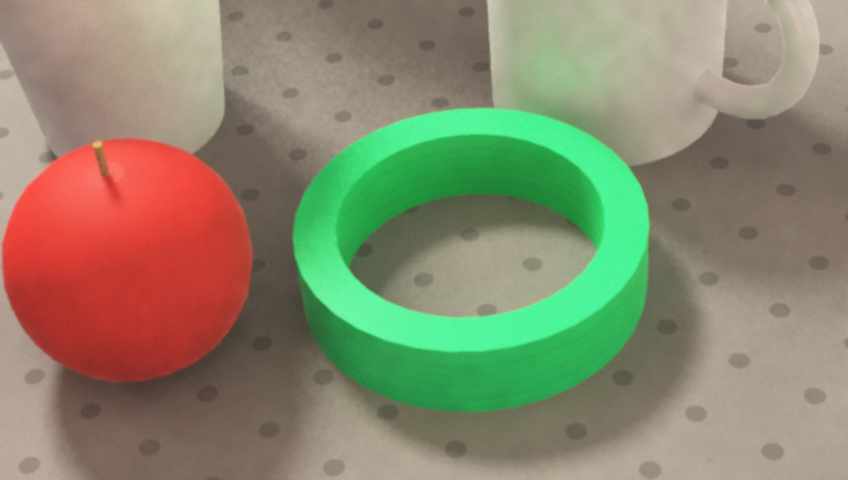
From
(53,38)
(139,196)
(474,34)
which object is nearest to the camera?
(139,196)

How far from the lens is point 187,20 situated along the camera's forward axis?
0.491 meters

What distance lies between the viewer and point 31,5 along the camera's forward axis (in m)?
0.469

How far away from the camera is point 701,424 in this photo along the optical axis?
431 millimetres

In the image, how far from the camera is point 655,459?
16.68 inches

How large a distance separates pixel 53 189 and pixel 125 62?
72mm

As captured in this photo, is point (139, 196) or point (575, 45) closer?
point (139, 196)

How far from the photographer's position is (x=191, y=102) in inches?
20.20

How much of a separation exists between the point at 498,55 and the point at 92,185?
145 millimetres

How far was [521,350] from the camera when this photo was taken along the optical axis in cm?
42.5

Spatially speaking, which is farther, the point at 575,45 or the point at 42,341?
the point at 575,45

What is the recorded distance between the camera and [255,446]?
0.437 m

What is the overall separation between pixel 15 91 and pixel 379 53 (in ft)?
0.411

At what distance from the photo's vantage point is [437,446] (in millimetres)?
432

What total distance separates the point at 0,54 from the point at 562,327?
253 millimetres

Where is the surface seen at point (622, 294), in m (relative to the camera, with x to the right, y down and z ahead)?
(0.053, 0.015, 0.438)

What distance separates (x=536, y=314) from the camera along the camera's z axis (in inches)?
16.98

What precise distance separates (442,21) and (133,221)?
0.614 feet

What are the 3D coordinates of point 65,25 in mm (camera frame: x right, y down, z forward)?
(-104, -62, 473)

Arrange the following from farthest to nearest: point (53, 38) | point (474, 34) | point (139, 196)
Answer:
point (474, 34)
point (53, 38)
point (139, 196)

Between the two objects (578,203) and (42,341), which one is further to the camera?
(578,203)

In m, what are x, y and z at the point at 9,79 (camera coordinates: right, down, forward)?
(-0.143, -0.055, 0.564)

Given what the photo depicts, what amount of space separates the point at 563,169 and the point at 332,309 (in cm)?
8.8
